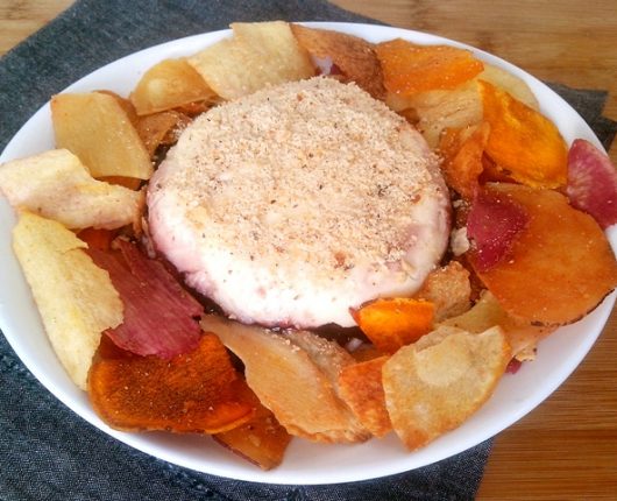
Edge to edge, how wide is the pale root vegetable chip at <66, 291> (millimeters)?
Answer: 25mm
What is the maximum extent of the orange chip at <169, 390> (millimeters)?
Answer: 50mm
